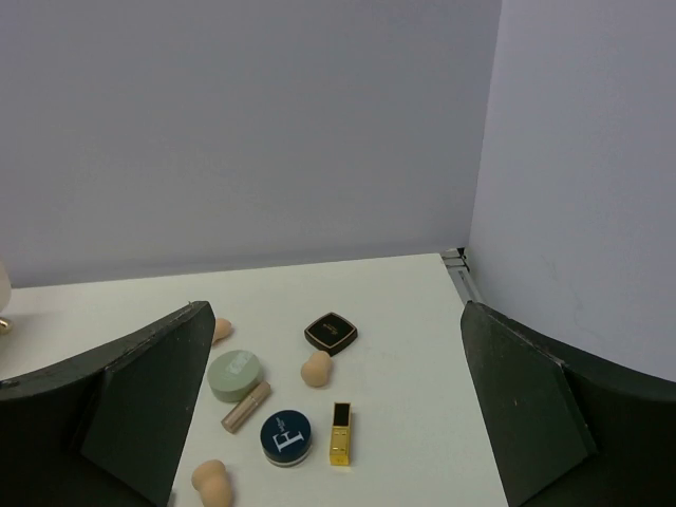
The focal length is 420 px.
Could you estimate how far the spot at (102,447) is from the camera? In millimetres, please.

about 81 millimetres

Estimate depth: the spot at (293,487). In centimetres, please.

about 47.8 centimetres

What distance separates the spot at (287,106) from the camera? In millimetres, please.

about 699 millimetres

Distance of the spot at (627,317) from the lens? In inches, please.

about 16.3 inches

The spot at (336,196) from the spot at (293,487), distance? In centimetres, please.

about 50.1 centimetres

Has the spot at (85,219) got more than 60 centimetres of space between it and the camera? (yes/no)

yes

